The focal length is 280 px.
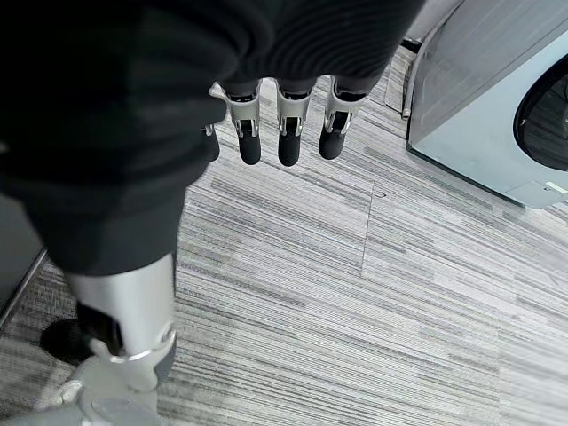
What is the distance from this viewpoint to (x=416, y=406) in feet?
2.012

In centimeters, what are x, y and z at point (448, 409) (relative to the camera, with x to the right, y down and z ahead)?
(40.4, 41.4, 63.4)

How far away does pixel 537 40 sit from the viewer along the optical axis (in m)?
0.555

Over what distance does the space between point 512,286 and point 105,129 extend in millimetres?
1087

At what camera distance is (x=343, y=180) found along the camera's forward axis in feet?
2.481

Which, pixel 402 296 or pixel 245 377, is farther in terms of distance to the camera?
pixel 402 296

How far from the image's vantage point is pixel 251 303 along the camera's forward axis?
57.7 centimetres

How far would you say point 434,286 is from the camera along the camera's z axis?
0.735 m

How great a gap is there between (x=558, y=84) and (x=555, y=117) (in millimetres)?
96

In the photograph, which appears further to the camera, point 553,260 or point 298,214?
point 553,260

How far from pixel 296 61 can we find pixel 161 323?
0.275ft

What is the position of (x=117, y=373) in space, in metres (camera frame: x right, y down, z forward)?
(-0.041, 0.039, 0.076)

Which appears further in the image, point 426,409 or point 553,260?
point 553,260

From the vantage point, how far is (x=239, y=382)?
52.5 cm

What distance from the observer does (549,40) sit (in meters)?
0.530

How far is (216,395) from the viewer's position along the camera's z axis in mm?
508

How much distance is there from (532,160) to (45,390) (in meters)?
1.207
